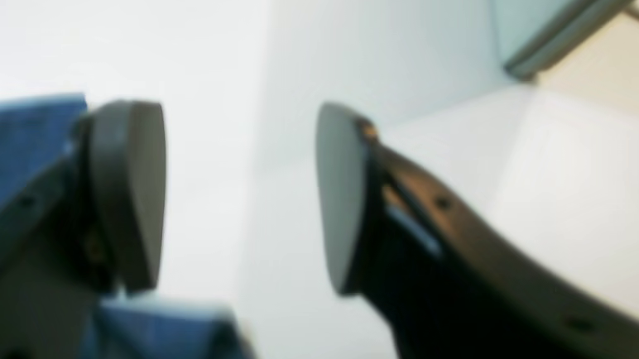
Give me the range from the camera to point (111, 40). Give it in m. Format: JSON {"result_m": 0.247}
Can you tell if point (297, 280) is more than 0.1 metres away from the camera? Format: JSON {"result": true}
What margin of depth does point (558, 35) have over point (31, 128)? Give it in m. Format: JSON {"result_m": 0.073}
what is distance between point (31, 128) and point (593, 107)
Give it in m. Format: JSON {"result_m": 0.345}
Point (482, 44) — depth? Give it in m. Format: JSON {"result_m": 0.326}
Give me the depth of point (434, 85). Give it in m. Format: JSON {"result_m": 0.300}
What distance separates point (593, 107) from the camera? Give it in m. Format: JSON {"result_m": 0.329}
